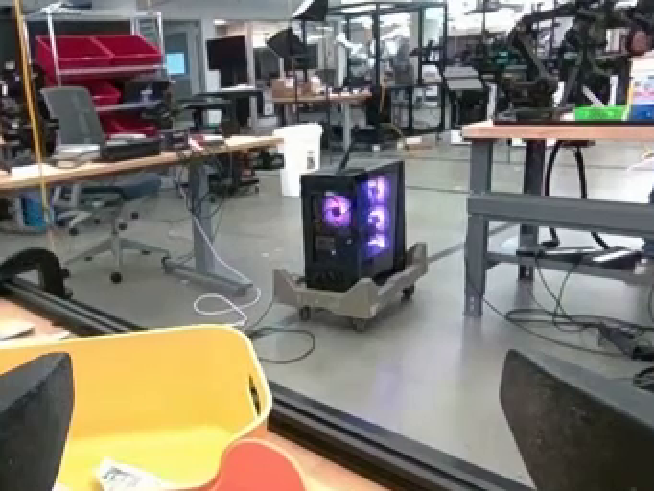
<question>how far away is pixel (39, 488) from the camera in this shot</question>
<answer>Its depth is about 85mm.</answer>
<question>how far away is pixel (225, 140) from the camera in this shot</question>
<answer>Its depth is about 3178mm.</answer>
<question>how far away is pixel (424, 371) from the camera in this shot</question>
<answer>Its depth is about 2354mm.</answer>
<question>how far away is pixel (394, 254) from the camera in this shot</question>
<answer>Its depth is about 3040mm.</answer>
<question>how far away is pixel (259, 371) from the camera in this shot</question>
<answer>Its depth is about 373mm.</answer>
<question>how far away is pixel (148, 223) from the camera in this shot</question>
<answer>Its depth is about 4354mm.</answer>
